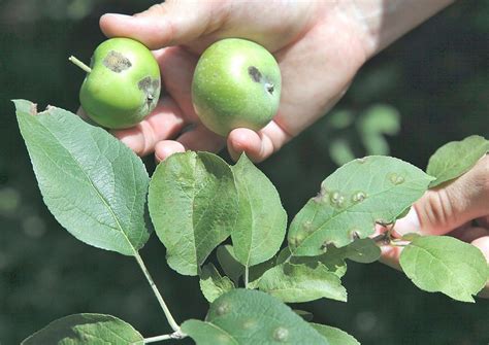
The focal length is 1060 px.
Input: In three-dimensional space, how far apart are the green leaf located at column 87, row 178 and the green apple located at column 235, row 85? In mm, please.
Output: 138mm
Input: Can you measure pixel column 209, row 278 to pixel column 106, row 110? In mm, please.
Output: 152mm
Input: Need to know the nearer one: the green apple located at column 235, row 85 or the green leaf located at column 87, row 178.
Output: the green leaf
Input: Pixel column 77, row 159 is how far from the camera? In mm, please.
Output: 422mm
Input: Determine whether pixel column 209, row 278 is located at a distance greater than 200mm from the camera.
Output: yes
